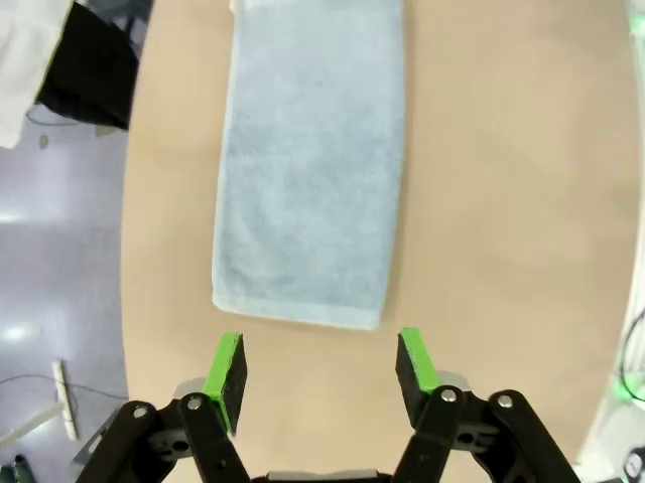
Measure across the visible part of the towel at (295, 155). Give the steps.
True span ≈ 17.8 cm
Edges: (222, 149), (401, 166)
Span in the image = √((401 - 222)² + (166 - 149)²) = 180 px
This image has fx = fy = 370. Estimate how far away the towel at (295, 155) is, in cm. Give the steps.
Depth = focal length · true span / span in the image = 370 · 17.8 / 180 = 36.6 cm
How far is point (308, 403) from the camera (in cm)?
37.0
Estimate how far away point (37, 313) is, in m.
1.510
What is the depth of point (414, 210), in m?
0.336
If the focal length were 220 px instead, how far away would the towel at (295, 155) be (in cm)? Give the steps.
Depth = focal length · true span / span in the image = 220 · 17.8 / 180 = 21.8 cm
